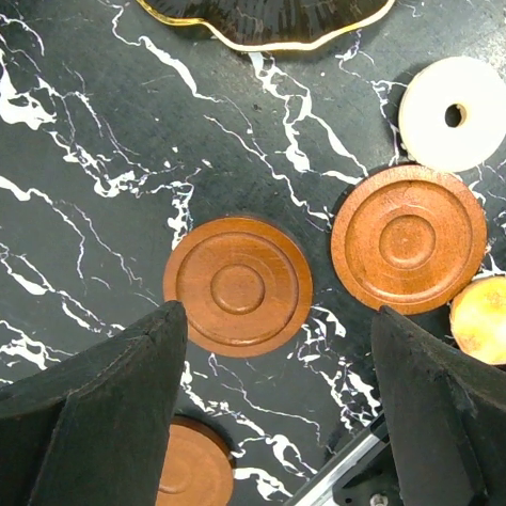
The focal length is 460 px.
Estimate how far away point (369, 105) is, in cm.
31.0
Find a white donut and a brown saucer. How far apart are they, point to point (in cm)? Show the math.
White donut: pixel (460, 87), depth ≈ 28.0 cm
Brown saucer: pixel (410, 227), depth ≈ 32.9 cm
Offset across the image ≈ 8.5 cm
Depth offset = 32.9 − 28.0 = 4.9 cm
Straight-line distance = √(offset across the image² + depth offset²) = √(8.5² + 4.9²) = 9.8 cm
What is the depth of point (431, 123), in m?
0.29
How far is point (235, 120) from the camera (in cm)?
31.4
